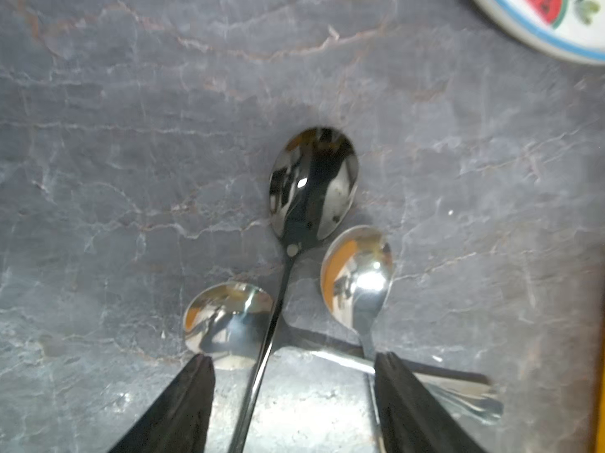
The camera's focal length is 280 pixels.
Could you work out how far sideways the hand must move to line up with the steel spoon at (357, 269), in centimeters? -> Estimate: 2.8 cm right.
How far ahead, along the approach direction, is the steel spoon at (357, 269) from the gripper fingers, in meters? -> 0.034 m in the pointing direction.
